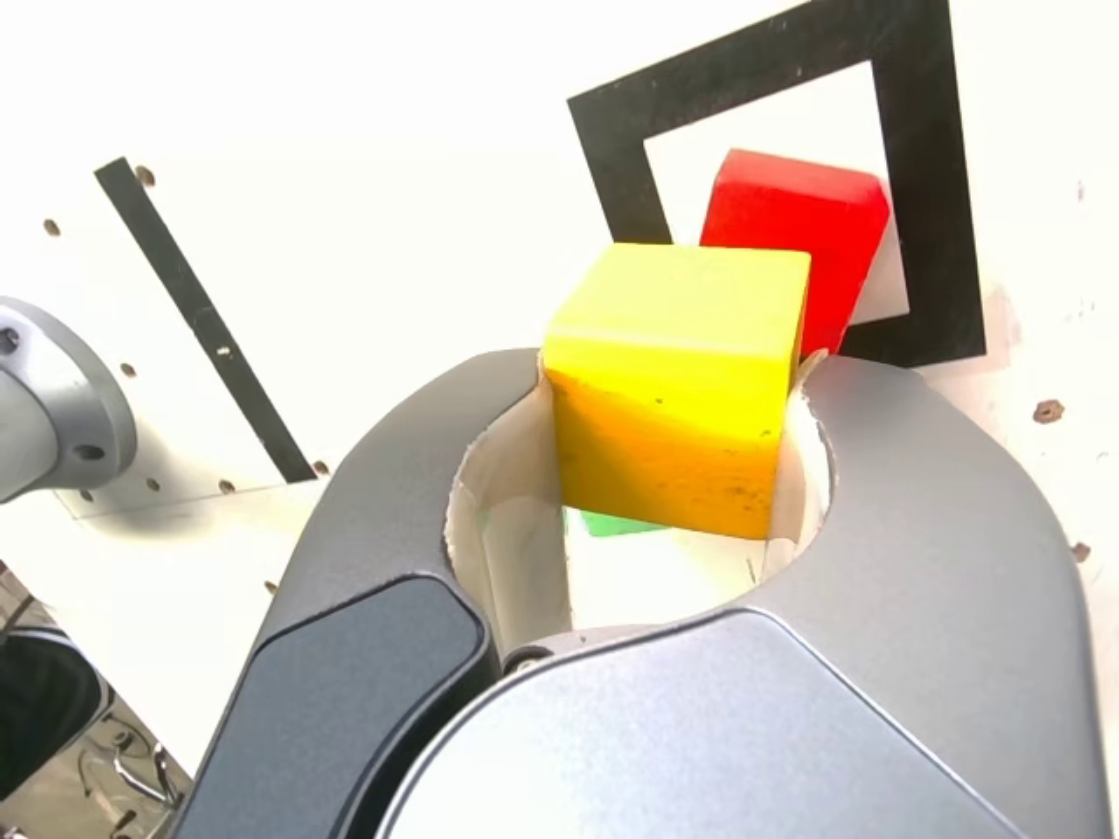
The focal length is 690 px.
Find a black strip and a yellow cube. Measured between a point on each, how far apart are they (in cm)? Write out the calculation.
Black strip: at (118, 182), depth ~ 26.3 cm
Yellow cube: at (674, 348), depth ~ 10.1 cm
Gap across the image ~ 20.5 cm
Depth gap = 26.3 - 10.1 = 16.2 cm
Total distance = sqrt(gap across the image**2 + depth gap**2) = sqrt(20.5**2 + 16.2**2) = 26.1 cm
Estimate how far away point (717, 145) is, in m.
0.192
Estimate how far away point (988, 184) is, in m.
0.177
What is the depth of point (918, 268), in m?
0.192
